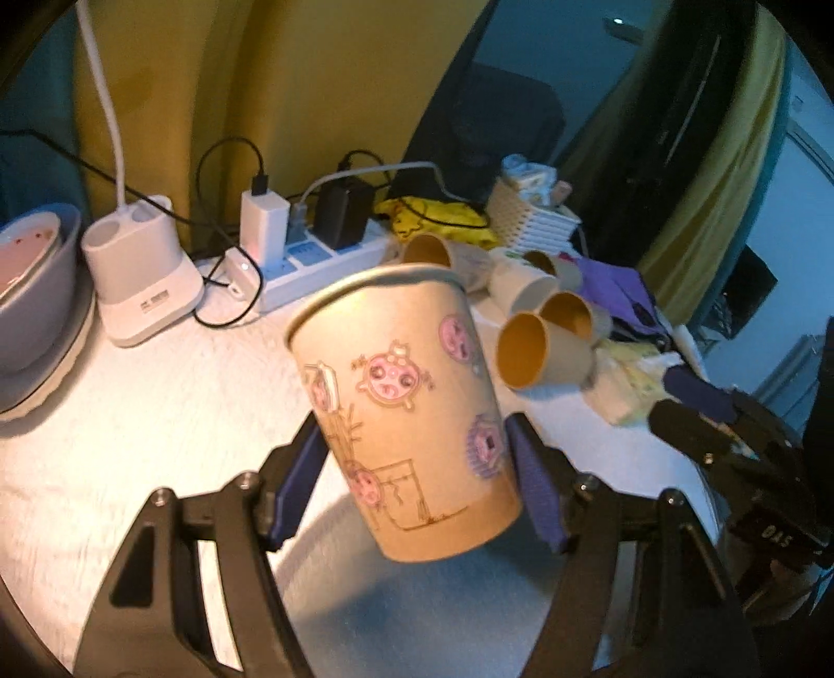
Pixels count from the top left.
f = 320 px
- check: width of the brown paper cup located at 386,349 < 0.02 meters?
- No.
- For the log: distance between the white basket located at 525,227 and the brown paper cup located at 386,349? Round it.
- The direct distance between the white basket located at 525,227 and the brown paper cup located at 386,349 works out to 0.34 meters.
